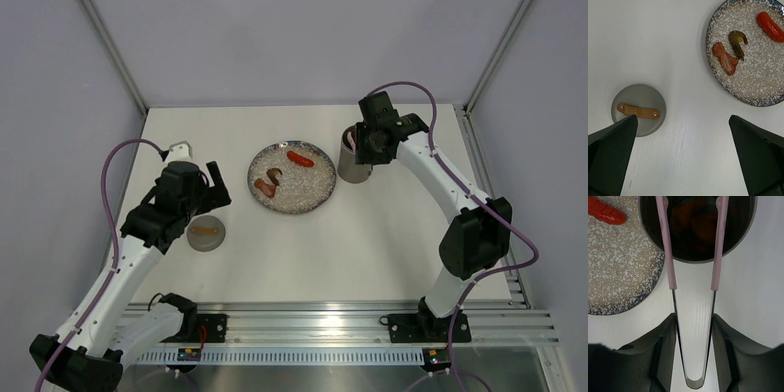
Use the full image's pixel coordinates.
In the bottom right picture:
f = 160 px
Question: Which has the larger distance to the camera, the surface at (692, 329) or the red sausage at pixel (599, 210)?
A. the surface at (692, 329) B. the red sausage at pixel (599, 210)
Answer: A. the surface at (692, 329)

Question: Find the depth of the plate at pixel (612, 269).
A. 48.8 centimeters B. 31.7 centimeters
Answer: B. 31.7 centimeters

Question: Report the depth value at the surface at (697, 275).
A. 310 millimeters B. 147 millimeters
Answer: A. 310 millimeters

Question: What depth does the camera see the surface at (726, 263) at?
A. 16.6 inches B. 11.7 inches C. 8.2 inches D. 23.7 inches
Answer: B. 11.7 inches

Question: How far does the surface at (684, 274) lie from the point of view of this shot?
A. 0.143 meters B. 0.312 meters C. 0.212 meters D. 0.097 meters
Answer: B. 0.312 meters

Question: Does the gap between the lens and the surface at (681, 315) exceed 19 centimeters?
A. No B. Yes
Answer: B. Yes

